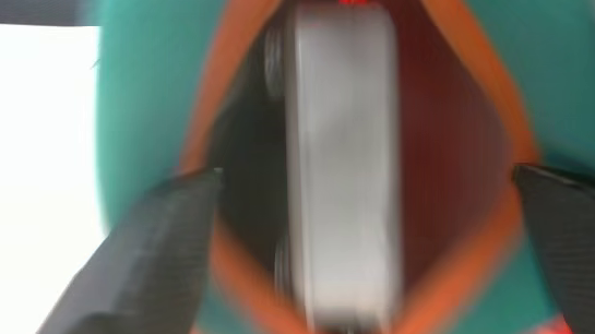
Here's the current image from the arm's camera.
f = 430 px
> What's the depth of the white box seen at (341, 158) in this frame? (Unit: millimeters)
It's 95 mm away.
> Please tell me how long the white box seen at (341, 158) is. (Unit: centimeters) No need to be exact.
It measures roughly 8 cm.
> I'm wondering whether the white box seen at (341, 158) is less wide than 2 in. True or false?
True
